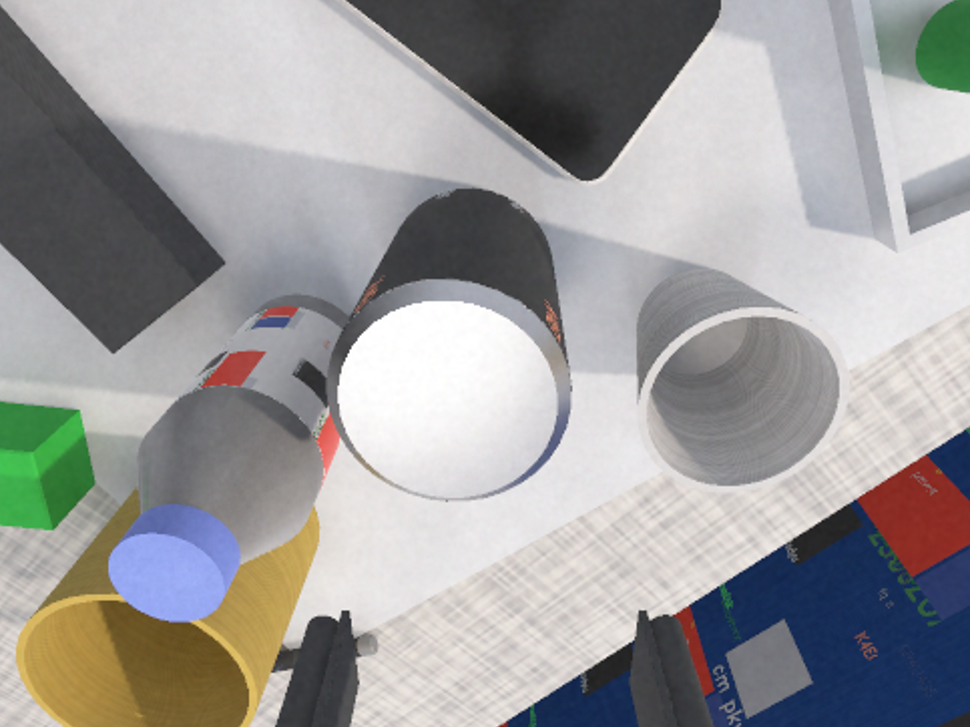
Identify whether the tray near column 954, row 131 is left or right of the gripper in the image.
right
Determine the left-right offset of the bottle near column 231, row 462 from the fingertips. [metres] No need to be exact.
left 0.07 m
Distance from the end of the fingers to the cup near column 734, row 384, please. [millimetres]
about 228 mm
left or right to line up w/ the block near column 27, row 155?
left
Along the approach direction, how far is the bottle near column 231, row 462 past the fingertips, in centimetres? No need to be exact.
about 11 cm
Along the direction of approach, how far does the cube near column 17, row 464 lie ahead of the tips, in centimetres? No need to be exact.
about 19 cm
